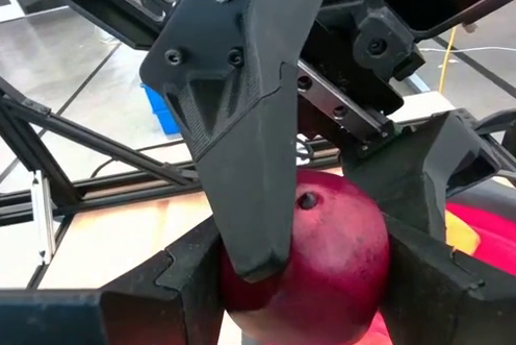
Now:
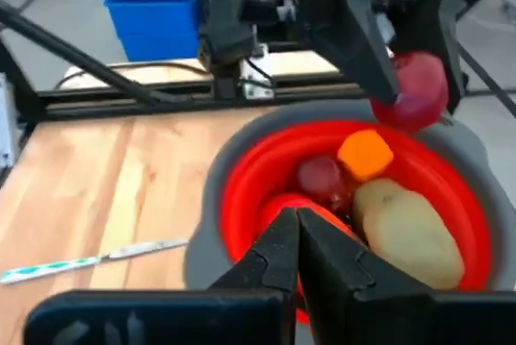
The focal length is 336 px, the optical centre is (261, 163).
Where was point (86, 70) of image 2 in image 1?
[118, 157]
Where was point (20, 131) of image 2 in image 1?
[57, 225]
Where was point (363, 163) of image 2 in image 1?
hidden
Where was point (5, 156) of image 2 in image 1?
[42, 254]
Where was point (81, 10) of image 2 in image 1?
[121, 94]
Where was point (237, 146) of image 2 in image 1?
hidden
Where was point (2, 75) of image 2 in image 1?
[39, 172]
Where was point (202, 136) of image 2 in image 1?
hidden
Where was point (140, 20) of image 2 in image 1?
hidden
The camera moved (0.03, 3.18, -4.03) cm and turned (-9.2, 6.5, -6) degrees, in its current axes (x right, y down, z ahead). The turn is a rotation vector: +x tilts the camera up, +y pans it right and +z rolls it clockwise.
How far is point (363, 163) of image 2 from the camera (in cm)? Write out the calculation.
Match in image 1: hidden, so can't triangulate
Depth ~ 26.4 cm
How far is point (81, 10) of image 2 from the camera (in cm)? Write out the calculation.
Match in image 1: (121, 94)
Lens distortion: small
Corrected for the turn = (121, 94) rotated by (9.2, -6.5, 6) degrees = (77, 11)
Parallax in x = 77 - 81 = -4 px, too small to triangulate
Depth ~ 278.9 cm
